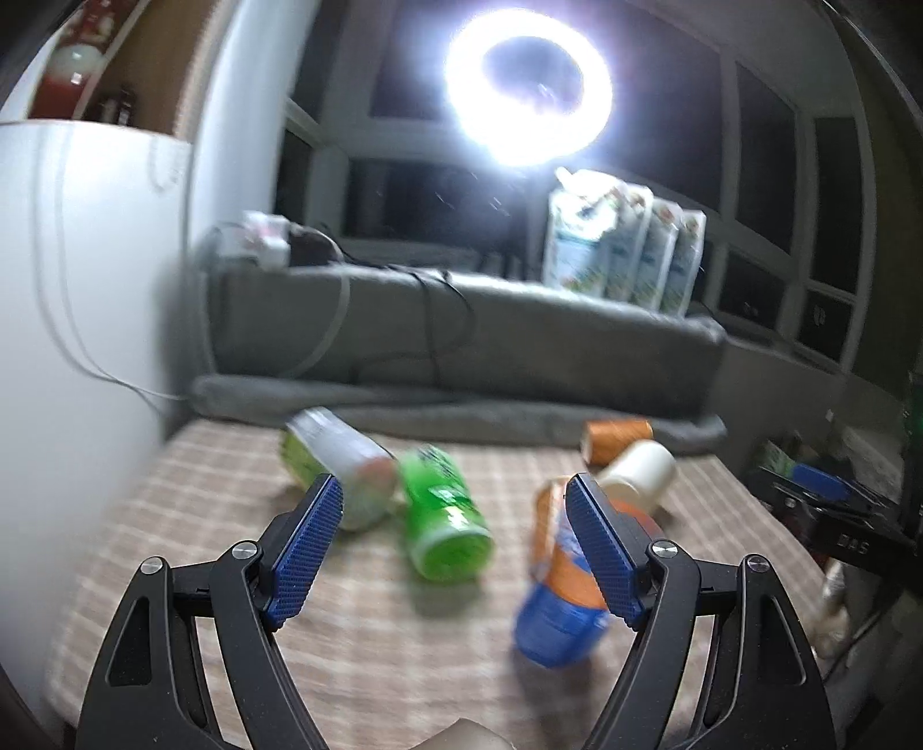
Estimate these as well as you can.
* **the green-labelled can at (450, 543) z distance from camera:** 24 centimeters
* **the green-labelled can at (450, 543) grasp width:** 6 centimeters
